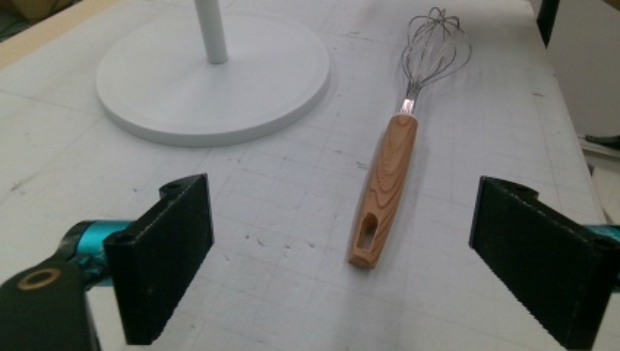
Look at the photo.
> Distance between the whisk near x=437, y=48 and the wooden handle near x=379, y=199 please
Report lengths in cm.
24.8
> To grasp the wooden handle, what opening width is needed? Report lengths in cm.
2.2
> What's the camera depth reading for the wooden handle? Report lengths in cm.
19.1
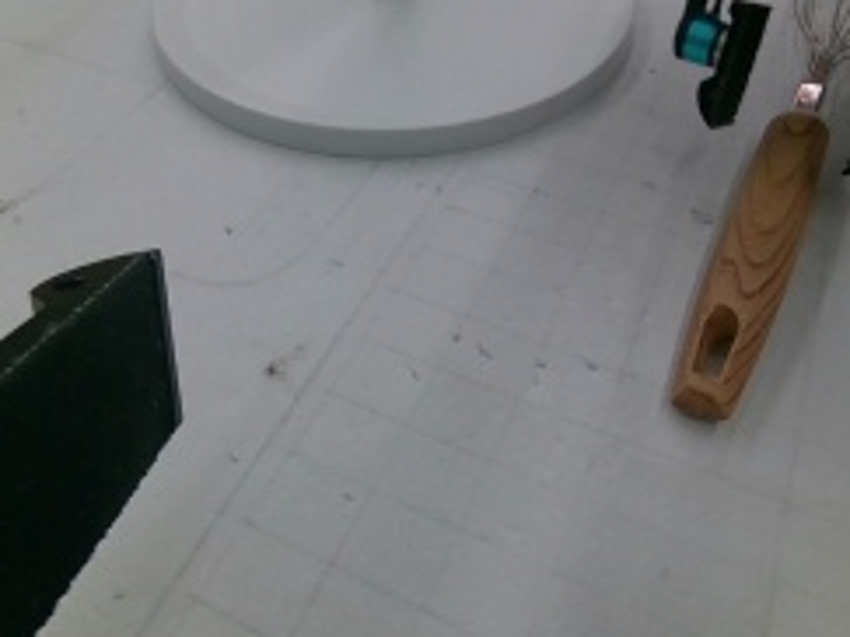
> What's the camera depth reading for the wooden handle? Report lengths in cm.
21.8
